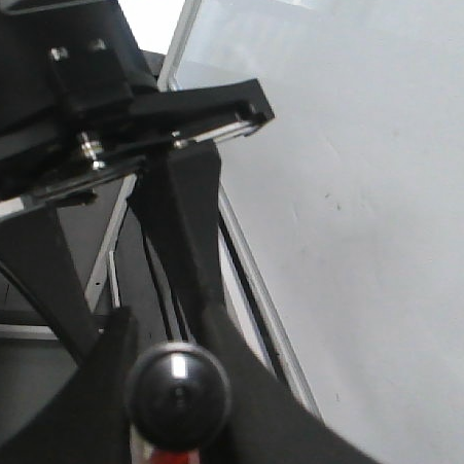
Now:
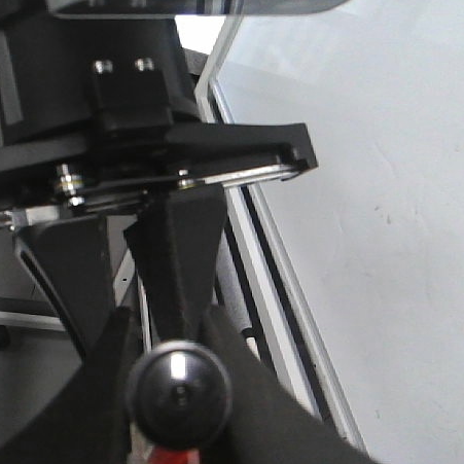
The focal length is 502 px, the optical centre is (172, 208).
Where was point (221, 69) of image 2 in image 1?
[178, 68]
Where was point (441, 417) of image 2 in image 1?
[395, 394]
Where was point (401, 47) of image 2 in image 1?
[344, 38]
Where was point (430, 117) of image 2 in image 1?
[372, 105]
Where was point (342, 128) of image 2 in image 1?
[293, 119]
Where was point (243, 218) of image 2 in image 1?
hidden
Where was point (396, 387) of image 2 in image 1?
[353, 368]
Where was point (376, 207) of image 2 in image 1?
[327, 194]
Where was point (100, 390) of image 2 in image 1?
on the gripper
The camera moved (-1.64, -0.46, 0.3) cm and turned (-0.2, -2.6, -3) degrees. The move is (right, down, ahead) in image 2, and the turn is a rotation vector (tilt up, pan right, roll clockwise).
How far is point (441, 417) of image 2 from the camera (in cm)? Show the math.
Match in image 1: (395, 394)
Lens distortion: small
With the camera's turn undone = (395, 394) rotated by (0.2, 2.6, 3) degrees = (412, 408)
Shift in x = 412 - 441 = -29 px
Pixels from centre = 412 - 172 = 240 px
Depth = (focal length * move right - pixels from centre * move ahead) / shift = (502 * (-1.64) - 240 * 0.3) / (-29) = (-823.28 - 72) / (-29) = -895.28 / (-29) = 30.9 cm
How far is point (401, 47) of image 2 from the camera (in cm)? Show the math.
Match in image 1: (344, 38)
Lens distortion: small
With the camera's turn undone = (344, 38) rotated by (0.2, 2.6, 3) degrees = (379, 43)
Shift in x = 379 - 401 = -22 px
Pixels from centre = 379 - 172 = 207 px
Depth = (focal length * move right - pixels from centre * move ahead) / shift = (502 * (-1.64) - 207 * 0.3) / (-22) = (-823.28 - 62.1) / (-22) = -885.38 / (-22) = 40.2 cm
